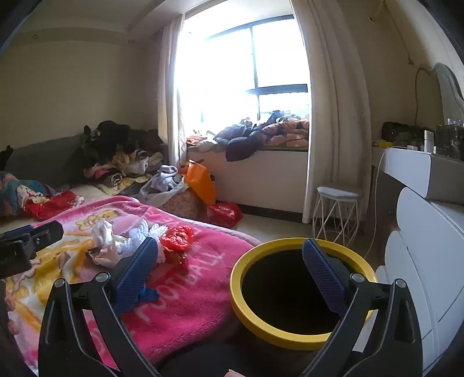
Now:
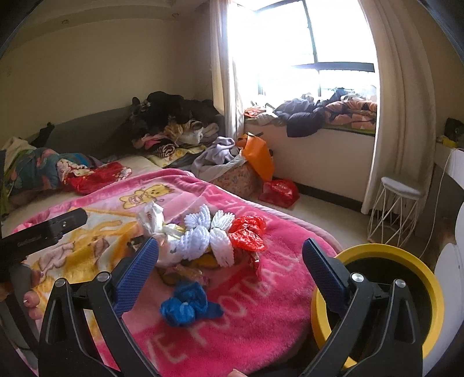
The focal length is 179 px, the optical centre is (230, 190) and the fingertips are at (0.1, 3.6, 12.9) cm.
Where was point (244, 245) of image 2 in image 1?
[172, 246]
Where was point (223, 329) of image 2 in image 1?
[160, 308]
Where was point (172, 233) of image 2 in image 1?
[119, 240]
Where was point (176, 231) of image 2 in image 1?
[122, 239]
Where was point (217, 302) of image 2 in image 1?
[154, 288]
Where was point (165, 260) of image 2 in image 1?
[114, 260]
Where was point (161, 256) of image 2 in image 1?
[111, 258]
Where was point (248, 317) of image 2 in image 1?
[180, 300]
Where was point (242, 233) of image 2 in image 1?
[172, 237]
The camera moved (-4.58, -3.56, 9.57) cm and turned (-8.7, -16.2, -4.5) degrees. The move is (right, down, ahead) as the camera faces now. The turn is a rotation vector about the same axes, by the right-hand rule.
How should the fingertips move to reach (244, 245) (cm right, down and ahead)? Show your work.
Match in image 1: (172, 246)
Lens distortion: small
With the camera's turn undone = (172, 246) rotated by (8.7, 16.2, 4.5) degrees = (223, 213)
Parallax in y = 213 - 245 = -32 px
Pixels from centre = 213 - 190 = 23 px
Depth = (focal length * move down - pixels from centre * move ahead) / parallax = (179 * (-3.56) - 23 * 9.57) / (-32) = (-637.24 - 220.11) / (-32) = -857.35 / (-32) = 26.8 cm
Right of the camera ~ 2.1 cm
Down from the camera ~ 8.6 cm
Offset = (right, down, depth) - fingertips = (2.1, 8.6, 26.8) - (0.1, 3.6, 12.9) = (2.0, 5.0, 13.9) cm
Would the fingertips close on that exact spot? no
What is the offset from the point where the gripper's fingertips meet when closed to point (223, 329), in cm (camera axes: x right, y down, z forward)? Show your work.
Match in image 1: (160, 308)
Lens distortion: too large to triangulate
Estimated depth ~ 18.5 cm
Right of the camera ~ -1.0 cm
Down from the camera ~ 18.5 cm
Offset = (right, down, depth) - fingertips = (-1.0, 18.5, 18.5) - (0.1, 3.6, 12.9) = (-1.1, 14.9, 5.6) cm
Would the fingertips close on that exact spot? no
